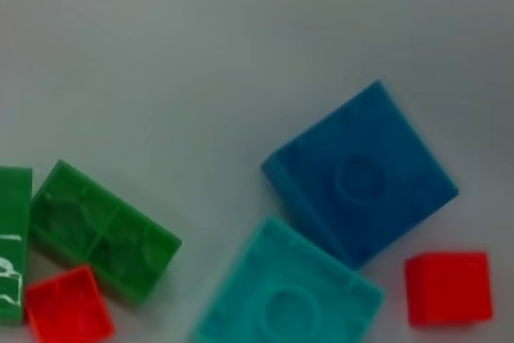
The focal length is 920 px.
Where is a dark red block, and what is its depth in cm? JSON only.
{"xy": [447, 285], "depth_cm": 20.8}
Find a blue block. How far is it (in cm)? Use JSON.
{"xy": [358, 179], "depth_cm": 20.8}
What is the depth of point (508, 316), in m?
0.219
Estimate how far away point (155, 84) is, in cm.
21.6
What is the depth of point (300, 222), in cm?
21.2
